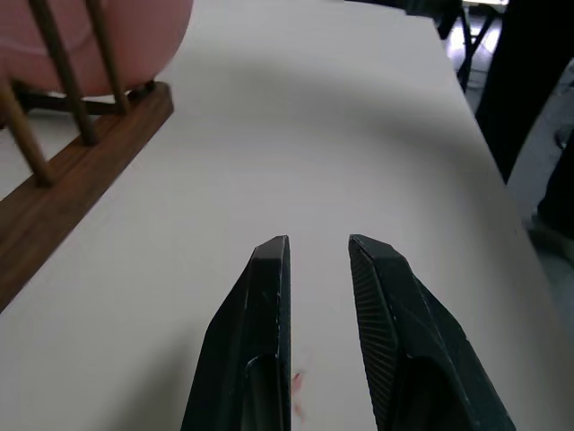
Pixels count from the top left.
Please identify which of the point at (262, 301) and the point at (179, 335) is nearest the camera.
The point at (262, 301).

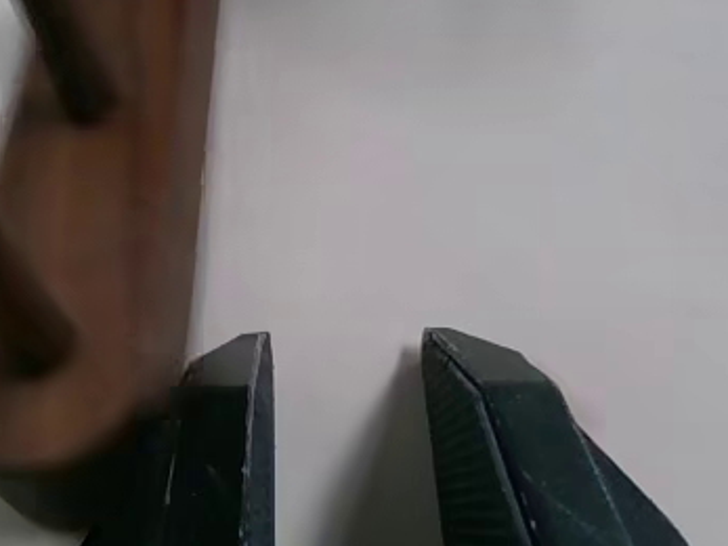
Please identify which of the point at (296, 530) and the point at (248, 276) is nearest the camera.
The point at (296, 530).

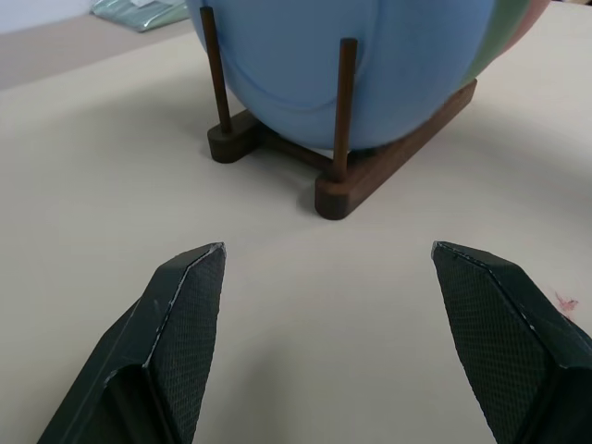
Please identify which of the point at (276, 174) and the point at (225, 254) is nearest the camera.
The point at (225, 254).

